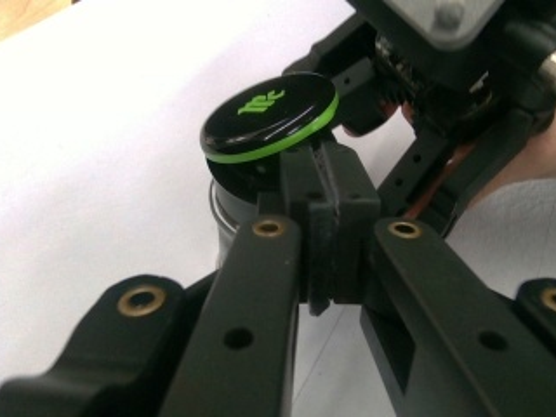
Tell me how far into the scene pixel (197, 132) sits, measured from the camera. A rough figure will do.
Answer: The depth is 25 centimeters.
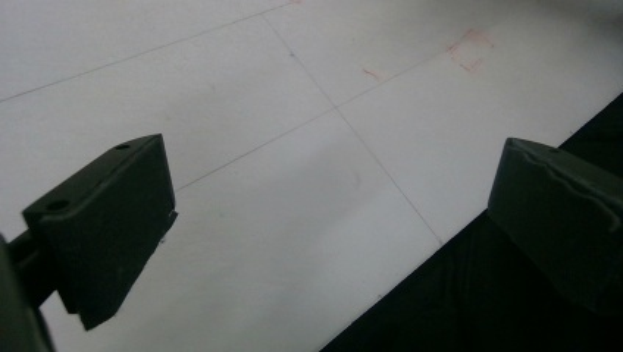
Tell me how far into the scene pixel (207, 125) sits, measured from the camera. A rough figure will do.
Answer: The depth is 19 centimeters.
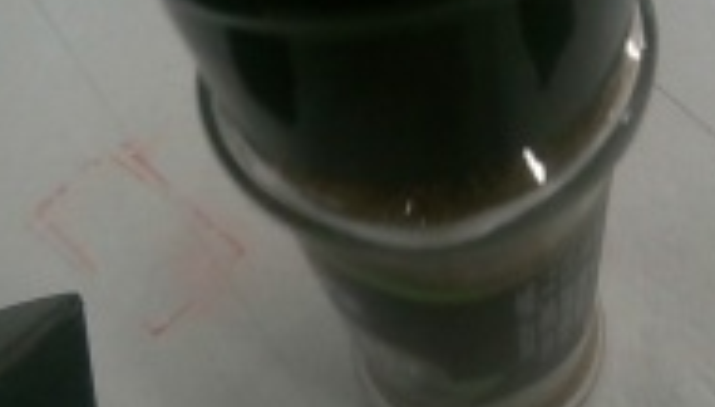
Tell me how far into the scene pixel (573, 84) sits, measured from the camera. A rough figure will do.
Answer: The depth is 6 centimeters.
